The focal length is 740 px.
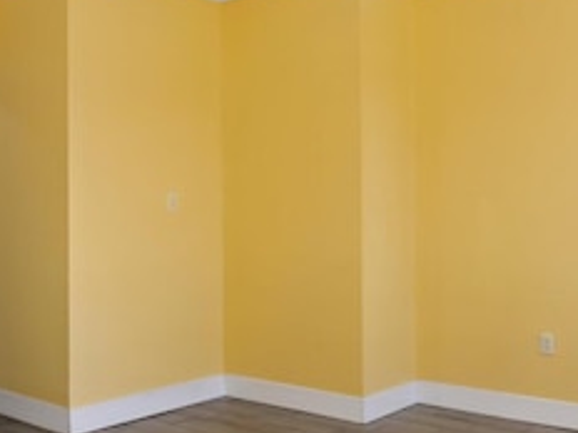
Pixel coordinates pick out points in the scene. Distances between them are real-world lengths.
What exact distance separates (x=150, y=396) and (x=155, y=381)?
0.33ft

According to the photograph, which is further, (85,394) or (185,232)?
(185,232)

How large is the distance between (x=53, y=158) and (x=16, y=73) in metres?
0.64

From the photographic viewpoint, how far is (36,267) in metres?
4.19

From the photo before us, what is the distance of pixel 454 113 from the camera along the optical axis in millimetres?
4856

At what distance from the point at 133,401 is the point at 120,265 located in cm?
83

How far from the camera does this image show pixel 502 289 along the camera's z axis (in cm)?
470

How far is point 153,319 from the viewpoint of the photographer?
4549 millimetres

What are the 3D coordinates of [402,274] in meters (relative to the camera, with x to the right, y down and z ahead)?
(0.69, 0.37, 4.87)

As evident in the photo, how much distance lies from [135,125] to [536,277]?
254cm

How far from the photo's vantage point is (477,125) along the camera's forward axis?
4.78 meters

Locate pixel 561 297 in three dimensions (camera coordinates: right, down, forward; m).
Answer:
(1.53, 0.47, 4.51)

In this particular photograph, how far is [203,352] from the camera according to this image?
16.1 feet

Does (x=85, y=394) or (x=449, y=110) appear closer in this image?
(x=85, y=394)

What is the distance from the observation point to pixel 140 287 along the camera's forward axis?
176 inches

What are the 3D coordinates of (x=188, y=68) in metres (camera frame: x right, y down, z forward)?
(-0.69, -0.98, 4.85)

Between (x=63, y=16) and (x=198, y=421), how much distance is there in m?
2.49

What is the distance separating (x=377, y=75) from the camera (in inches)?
182

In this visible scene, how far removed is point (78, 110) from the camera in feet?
13.3

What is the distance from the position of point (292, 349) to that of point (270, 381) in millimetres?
285
